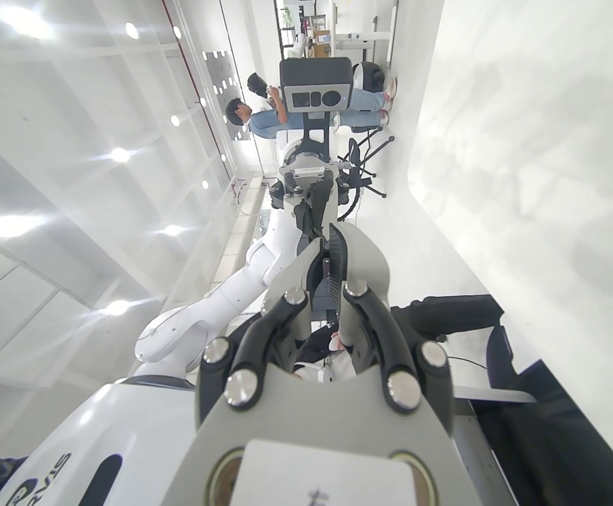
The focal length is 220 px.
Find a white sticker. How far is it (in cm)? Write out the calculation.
Position in the image: (278, 473)
Edge pixels: (239, 472), (411, 472)
Apparent size = 411 - 239 = 172 px
Real size ≈ 3.5 cm
Distance from the camera = focal length × real size / apparent size = 220 × 3.5 / 172 = 4.5 cm
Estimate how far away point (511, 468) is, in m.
0.457
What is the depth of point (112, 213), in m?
3.478
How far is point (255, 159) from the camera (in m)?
6.767
